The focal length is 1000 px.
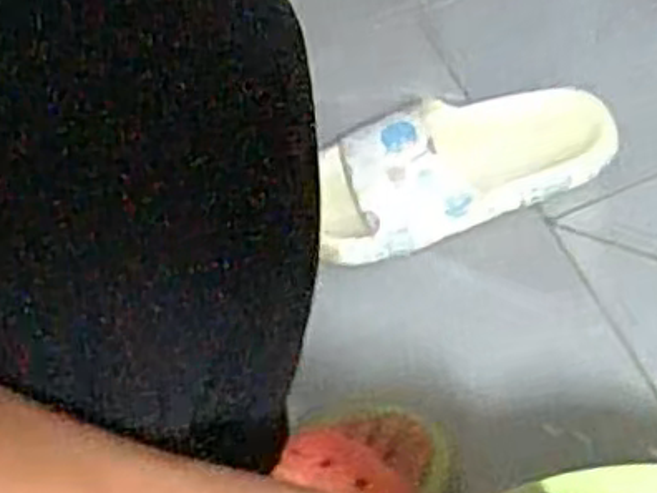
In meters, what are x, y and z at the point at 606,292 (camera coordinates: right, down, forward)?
(0.211, 0.035, 0.745)

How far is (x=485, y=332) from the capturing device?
73.5cm

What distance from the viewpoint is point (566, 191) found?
77.9 cm

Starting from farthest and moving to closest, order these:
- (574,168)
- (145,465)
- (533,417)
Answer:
(574,168)
(533,417)
(145,465)

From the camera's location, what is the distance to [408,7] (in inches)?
34.66

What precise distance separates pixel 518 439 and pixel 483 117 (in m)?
0.259

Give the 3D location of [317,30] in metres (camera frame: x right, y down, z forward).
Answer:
(-0.009, -0.186, 0.866)

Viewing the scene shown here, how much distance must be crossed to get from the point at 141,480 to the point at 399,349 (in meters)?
0.438

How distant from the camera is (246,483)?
326 mm

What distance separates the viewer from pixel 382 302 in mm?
746

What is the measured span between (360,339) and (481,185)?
14.8 cm

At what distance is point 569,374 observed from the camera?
2.348 ft

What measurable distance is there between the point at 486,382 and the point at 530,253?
109 millimetres

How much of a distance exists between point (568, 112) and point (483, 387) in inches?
9.11

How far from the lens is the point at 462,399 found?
715mm

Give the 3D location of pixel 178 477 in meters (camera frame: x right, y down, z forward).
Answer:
(-0.046, 0.072, 0.314)

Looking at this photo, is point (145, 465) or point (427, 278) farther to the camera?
point (427, 278)

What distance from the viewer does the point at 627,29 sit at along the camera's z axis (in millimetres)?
857

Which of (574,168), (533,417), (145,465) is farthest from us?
(574,168)

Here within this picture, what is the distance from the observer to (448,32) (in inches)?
34.42

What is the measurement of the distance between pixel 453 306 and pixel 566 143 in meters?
0.160

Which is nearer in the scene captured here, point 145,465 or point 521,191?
point 145,465
